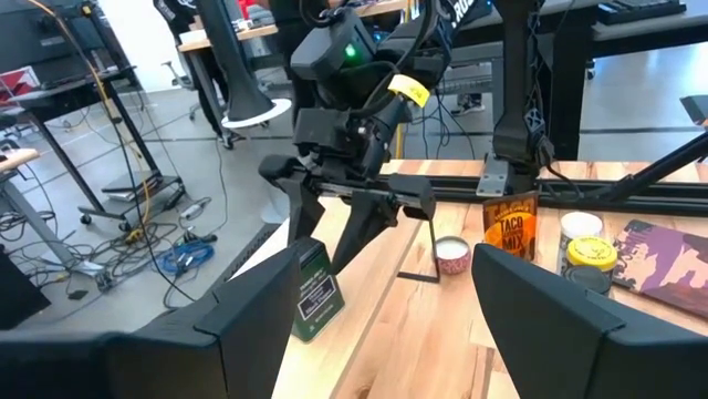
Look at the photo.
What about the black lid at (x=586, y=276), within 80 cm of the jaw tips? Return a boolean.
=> True
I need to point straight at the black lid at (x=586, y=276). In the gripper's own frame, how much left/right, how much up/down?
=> 23.7 cm to the right, 15.0 cm down
